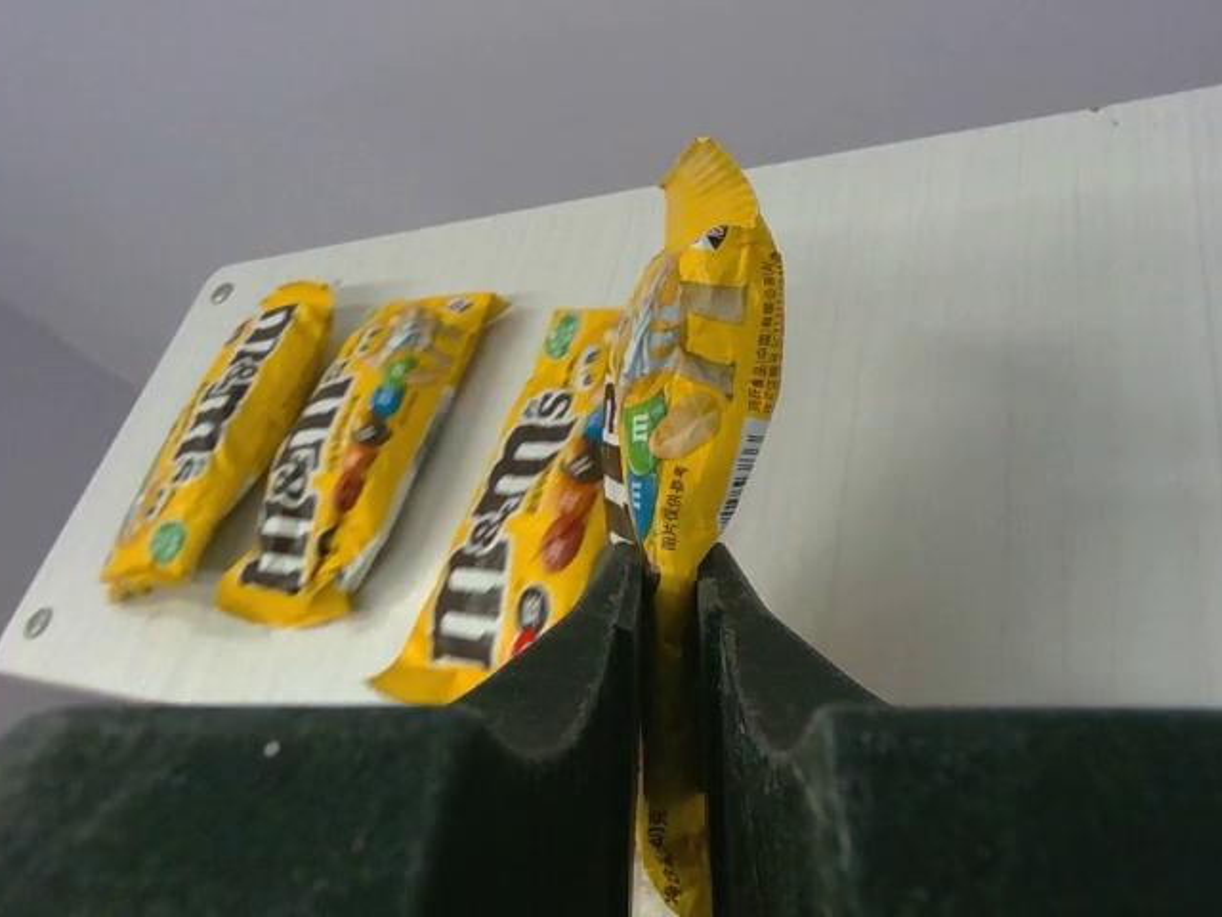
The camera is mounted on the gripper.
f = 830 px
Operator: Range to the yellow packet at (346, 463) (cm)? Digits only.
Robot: 24.5
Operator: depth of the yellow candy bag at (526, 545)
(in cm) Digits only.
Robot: 20.2
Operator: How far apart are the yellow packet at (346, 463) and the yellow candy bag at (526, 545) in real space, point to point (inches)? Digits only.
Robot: 3.1
